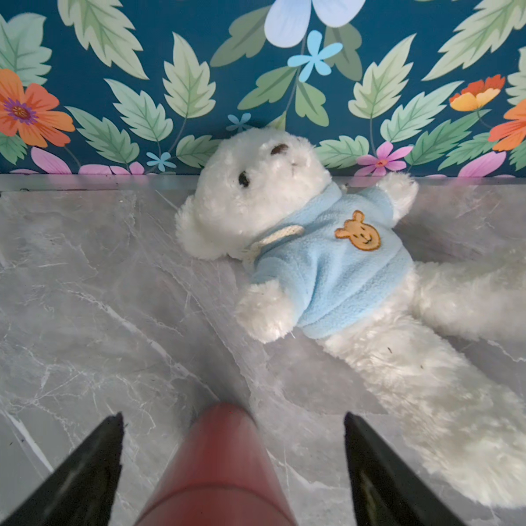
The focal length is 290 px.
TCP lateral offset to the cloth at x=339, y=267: Right by 2.8 in
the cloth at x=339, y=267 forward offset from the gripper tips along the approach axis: 4.8 in
